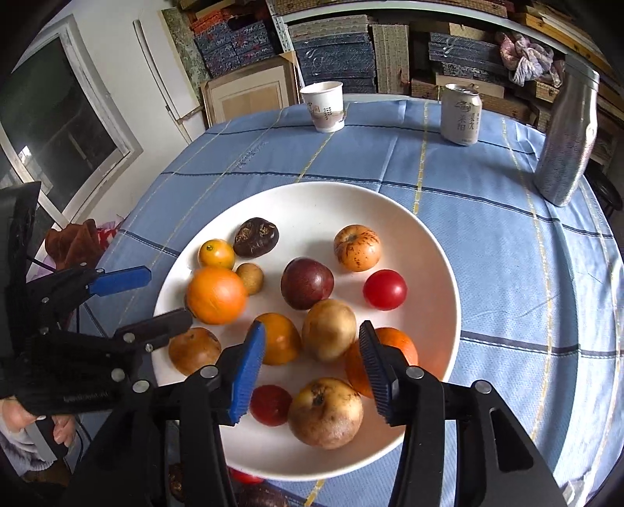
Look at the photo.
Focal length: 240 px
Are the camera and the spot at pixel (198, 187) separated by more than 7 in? Yes.
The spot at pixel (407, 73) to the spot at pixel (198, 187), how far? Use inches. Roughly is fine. 44 in.
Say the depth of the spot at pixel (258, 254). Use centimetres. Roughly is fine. 22 cm.
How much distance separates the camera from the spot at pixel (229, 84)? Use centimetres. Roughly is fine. 101 cm.
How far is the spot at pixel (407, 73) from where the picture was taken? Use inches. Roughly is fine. 32 in.
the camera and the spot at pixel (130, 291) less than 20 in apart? Yes.
